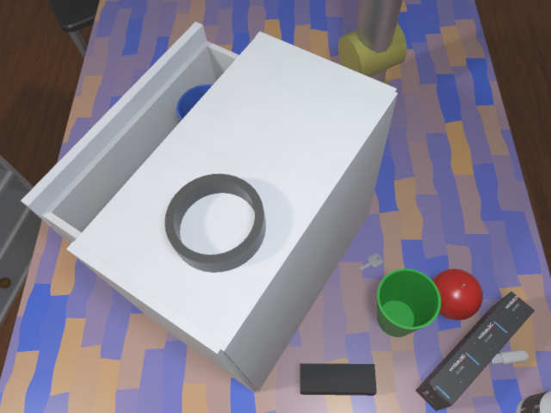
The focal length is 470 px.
Looking at the point at (497,342) and the key @ (373,261), the camera sits closer to the point at (497,342).
The box @ (474,352) lies at roughly 594 mm from the camera.
The vector from the key @ (373,261) to the plug @ (510,357) has a length of 230 mm.
Of the plug @ (510,357) and the point at (314,180), the more distant from the viewpoint is the plug @ (510,357).
Given the point at (217,204) and the point at (445,341), the farther one from the lens is the point at (445,341).
